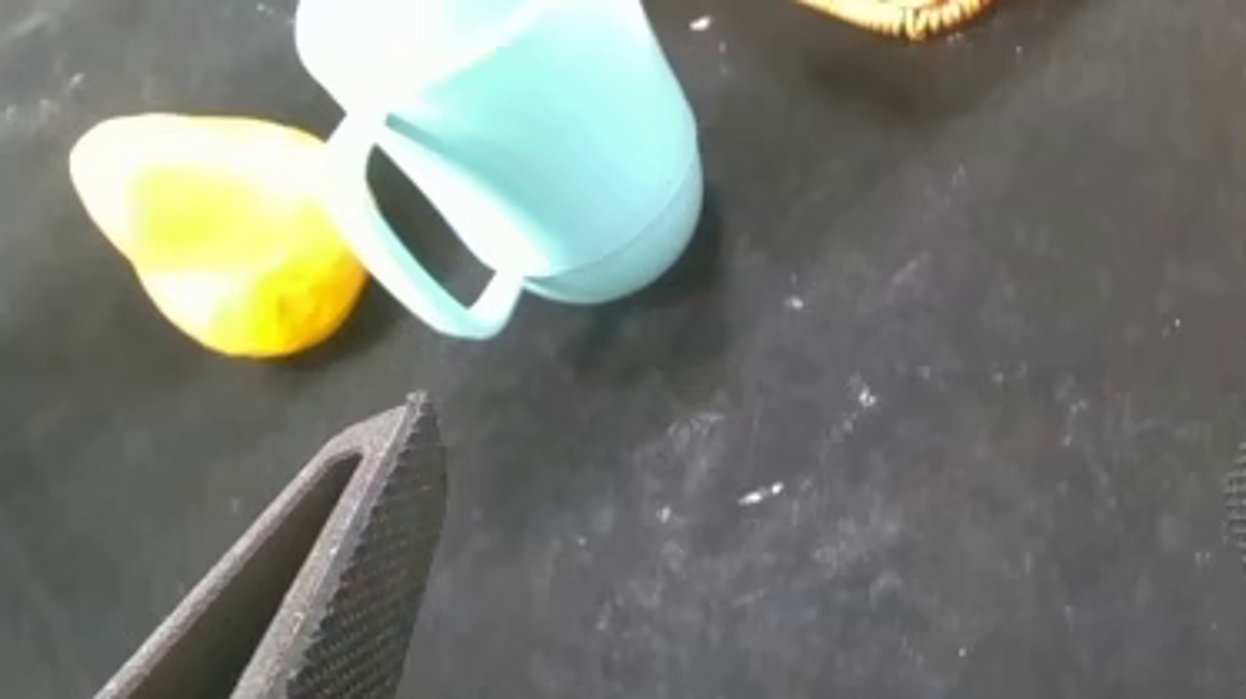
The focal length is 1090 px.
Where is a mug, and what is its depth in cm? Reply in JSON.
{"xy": [478, 48], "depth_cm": 23.5}
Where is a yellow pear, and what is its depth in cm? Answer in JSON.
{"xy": [198, 184], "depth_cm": 30.4}
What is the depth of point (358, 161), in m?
0.24
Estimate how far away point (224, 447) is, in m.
0.34
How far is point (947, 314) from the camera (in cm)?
28.0
